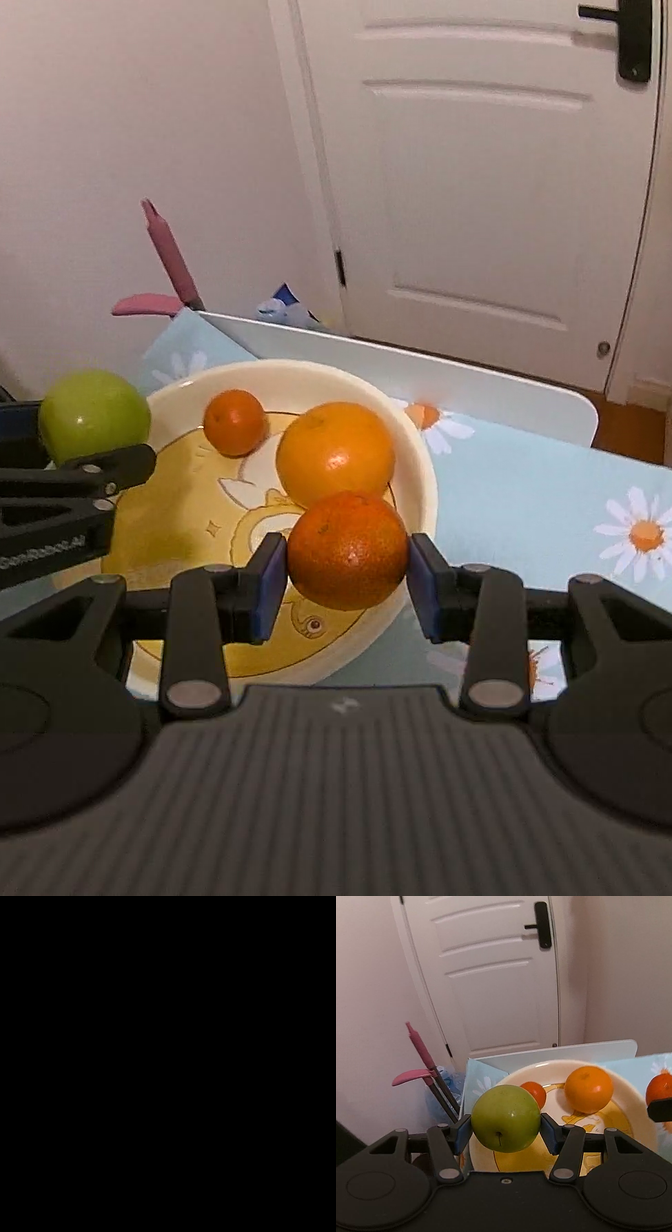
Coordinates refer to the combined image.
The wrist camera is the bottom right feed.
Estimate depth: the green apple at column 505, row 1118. 12.3 centimeters.
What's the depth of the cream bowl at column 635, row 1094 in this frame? 18.8 centimeters.
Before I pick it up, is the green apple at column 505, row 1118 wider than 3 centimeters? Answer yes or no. Yes.
